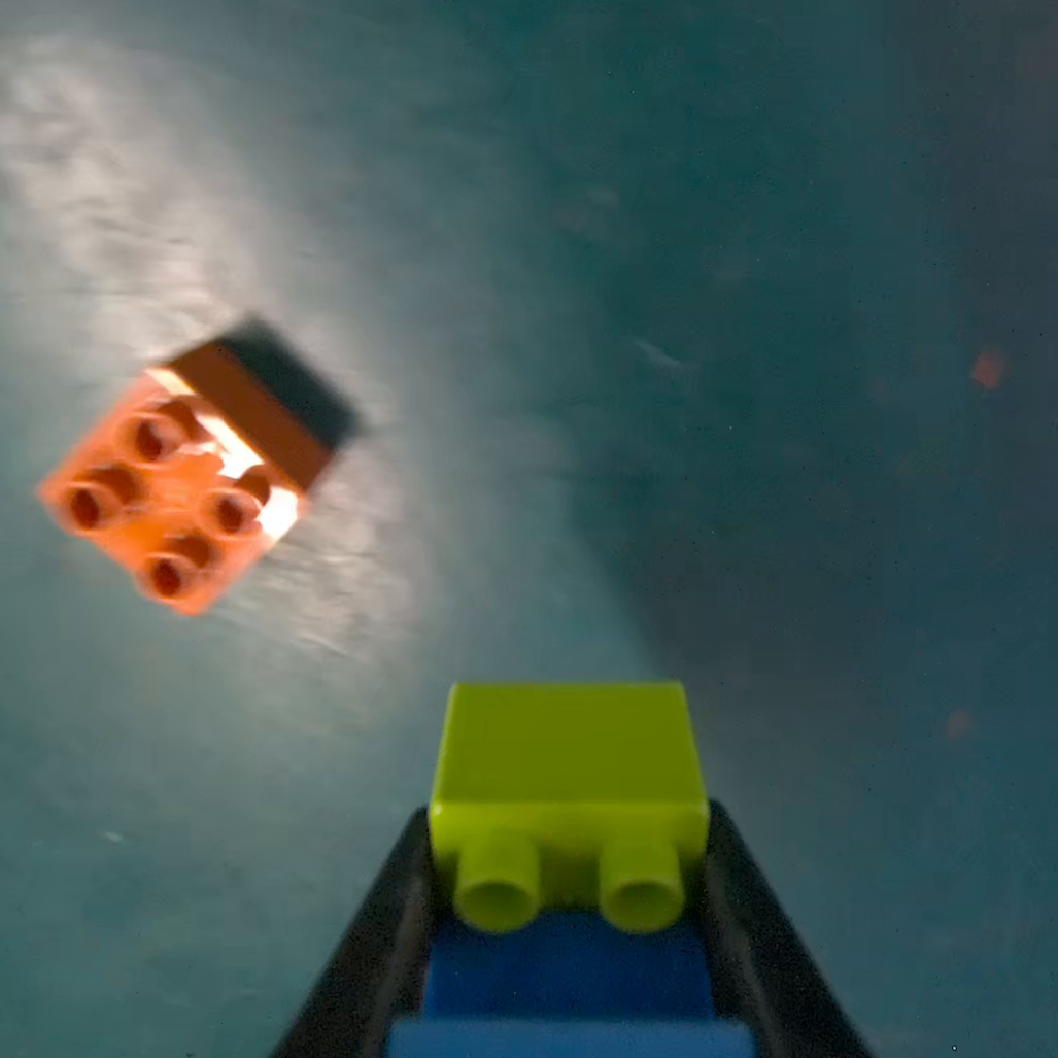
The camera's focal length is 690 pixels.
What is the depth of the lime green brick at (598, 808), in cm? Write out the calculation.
Real size: about 3.2 cm
Opposite edges: (430, 808), (708, 808)
Size in the image = 708 - 430 = 278 px
Depth = focal length * real size / size in the image = 690 * 3.2 / 278 = 7.9 cm
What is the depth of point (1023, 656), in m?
0.16
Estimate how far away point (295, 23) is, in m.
0.11
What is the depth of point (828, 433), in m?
0.14
